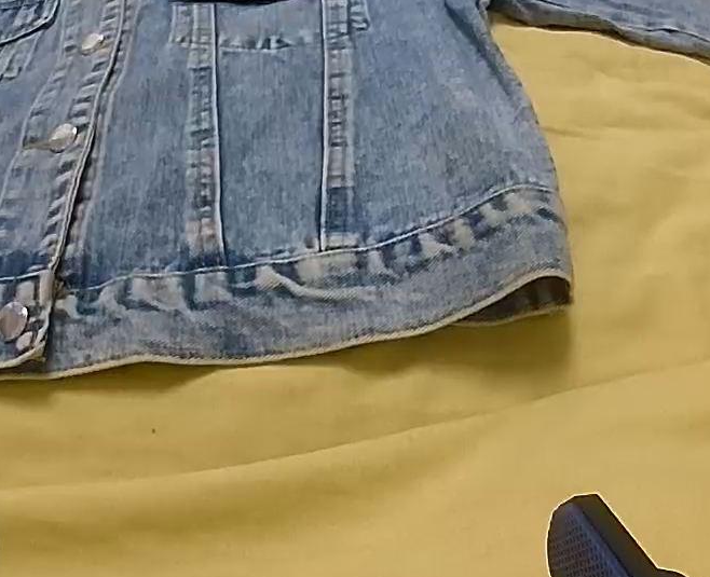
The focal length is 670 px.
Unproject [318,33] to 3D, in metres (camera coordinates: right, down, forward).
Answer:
(-0.018, -0.147, 0.366)

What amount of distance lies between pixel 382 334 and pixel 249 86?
0.535ft

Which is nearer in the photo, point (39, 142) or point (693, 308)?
point (693, 308)

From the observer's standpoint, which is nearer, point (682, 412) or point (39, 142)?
point (682, 412)

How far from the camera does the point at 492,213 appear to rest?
241 mm

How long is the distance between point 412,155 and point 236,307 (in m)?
0.108

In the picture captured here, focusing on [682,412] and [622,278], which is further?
[622,278]

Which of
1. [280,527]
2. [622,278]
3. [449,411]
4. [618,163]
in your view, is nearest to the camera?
[280,527]

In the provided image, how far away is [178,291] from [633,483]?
175 millimetres

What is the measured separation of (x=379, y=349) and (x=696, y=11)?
377mm

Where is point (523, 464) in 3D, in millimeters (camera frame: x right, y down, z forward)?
(54, 55, 203)

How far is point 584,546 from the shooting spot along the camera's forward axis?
0.101 metres

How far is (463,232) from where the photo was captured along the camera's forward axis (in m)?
0.245

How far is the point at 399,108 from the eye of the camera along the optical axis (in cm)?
31.6

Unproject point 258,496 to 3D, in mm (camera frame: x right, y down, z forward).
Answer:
(-30, 66, 203)

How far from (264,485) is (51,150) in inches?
7.87

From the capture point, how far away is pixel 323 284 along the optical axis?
0.811 feet

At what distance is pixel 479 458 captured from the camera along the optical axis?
208mm

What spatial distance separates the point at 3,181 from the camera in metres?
0.285

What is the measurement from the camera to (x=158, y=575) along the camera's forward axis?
18.4cm

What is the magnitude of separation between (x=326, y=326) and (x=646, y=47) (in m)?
0.295

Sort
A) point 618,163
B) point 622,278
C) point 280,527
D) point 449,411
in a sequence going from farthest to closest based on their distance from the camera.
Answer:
point 618,163 > point 622,278 > point 449,411 > point 280,527

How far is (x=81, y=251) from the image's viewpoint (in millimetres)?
256
